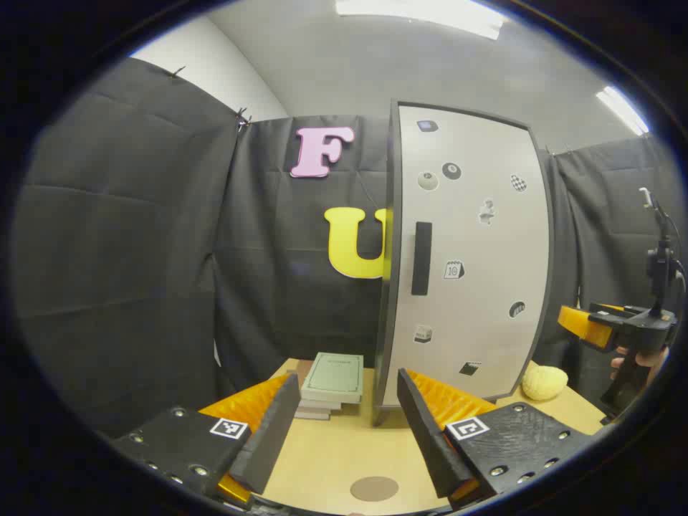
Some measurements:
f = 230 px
The image puts the surface at (307, 408) at a depth of 53 cm.
Along the viewing axis, the surface at (175, 245) lies beyond the surface at (499, 222) by 30 cm.
Straight-line distance, the surface at (500, 375) to the surface at (307, 408): 55 cm.
The z-distance from the camera to the surface at (393, 273) is 44 cm.
The surface at (165, 275) is at a depth of 65 cm.
The depth of the surface at (285, 280) is 92 cm.
The estimated depth of the surface at (500, 375) from the camera is 40 cm.
